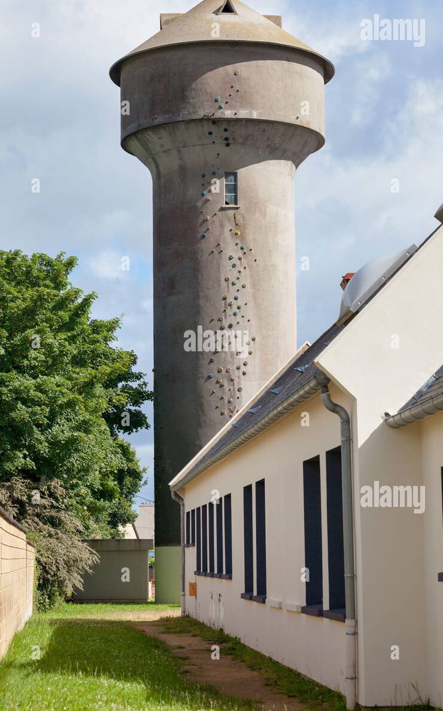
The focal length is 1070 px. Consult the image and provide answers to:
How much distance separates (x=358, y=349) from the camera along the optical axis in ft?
38.8

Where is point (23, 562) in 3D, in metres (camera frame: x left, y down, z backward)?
(4.14, 4.34, -22.28)

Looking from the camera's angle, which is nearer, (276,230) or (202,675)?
(202,675)

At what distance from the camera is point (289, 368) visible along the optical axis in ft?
84.2

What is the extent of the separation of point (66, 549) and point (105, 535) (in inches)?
621

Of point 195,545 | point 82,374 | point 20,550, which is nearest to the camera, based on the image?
point 20,550

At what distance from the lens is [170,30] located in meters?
38.8

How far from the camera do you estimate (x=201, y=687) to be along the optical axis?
1298 centimetres

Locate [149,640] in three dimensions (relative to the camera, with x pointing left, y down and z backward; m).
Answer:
(1.37, 5.48, -20.42)

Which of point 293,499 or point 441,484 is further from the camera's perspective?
point 293,499

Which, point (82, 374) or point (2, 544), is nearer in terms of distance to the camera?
point (2, 544)

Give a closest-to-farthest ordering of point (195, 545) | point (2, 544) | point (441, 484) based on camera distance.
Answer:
point (441, 484) < point (2, 544) < point (195, 545)

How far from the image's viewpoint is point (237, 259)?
3730 centimetres

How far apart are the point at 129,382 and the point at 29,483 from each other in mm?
12732

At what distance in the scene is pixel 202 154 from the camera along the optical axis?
37752mm

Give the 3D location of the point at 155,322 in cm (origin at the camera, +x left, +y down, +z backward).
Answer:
(237, -118, -3863)

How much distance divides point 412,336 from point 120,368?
105 feet

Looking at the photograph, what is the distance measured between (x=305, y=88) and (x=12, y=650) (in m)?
27.3

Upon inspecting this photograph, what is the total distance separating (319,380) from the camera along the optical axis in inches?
475

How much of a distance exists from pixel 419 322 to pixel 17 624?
11716 mm

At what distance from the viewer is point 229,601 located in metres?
21.8

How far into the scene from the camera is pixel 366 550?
11.4 m

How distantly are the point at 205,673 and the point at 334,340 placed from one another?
19.4 feet
